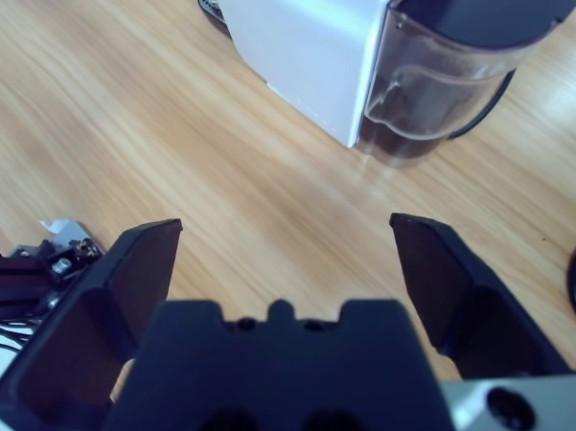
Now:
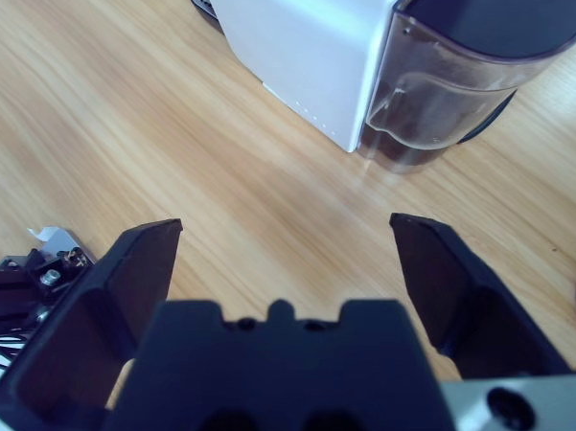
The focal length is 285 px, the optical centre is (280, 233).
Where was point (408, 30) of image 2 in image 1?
[400, 25]
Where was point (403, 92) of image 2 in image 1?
[397, 85]
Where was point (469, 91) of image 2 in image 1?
[458, 81]
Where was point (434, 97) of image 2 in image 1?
[427, 88]
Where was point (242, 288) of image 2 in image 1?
[247, 277]
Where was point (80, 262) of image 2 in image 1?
[90, 252]
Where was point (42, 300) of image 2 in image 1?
[54, 286]
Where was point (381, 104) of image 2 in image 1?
[378, 98]
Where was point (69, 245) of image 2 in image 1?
[80, 236]
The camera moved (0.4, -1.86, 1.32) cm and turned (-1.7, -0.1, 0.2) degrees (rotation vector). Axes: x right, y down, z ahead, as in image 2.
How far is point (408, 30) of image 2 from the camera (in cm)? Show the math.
Same point in image 1: (400, 25)
Lens distortion: small
Corrected for the turn = (400, 25) rotated by (1.7, 0.1, -0.2) degrees = (403, 11)
Shift in y = 11 - 30 = -19 px
Pixels from centre = 11 - 233 = -222 px
Depth = (focal length · move down - pixels from centre · move ahead) / shift = (285 · (-1.86) - (-222) · 1.32) / (-19) = (-530.1 - (-293.04)) / (-19) = -237.06 / (-19) = 12.5 cm
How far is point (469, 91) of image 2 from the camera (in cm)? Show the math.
Same point in image 1: (458, 81)
Lens distortion: small
Corrected for the turn = (458, 81) rotated by (1.7, 0.1, -0.2) degrees = (461, 69)
Shift in y = 69 - 91 = -22 px
Pixels from centre = 69 - 233 = -164 px
Depth = (focal length · move down - pixels from centre · move ahead) / shift = (285 · (-1.86) - (-164) · 1.32) / (-22) = (-530.1 - (-216.48)) / (-22) = -313.62 / (-22) = 14.3 cm
